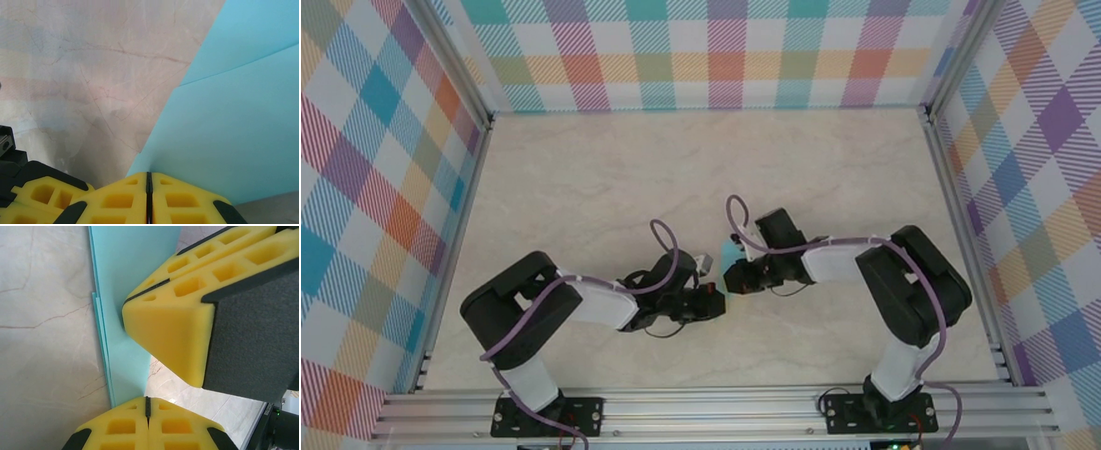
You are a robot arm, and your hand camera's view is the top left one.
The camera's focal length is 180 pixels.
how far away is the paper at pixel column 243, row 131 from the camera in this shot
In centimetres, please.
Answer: 7
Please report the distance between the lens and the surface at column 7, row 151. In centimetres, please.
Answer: 13
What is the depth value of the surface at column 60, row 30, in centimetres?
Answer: 15
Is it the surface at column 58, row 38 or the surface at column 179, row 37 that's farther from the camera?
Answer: surface at column 58, row 38
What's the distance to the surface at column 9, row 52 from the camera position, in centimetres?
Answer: 23
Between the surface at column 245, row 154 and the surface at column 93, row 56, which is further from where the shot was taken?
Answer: surface at column 93, row 56
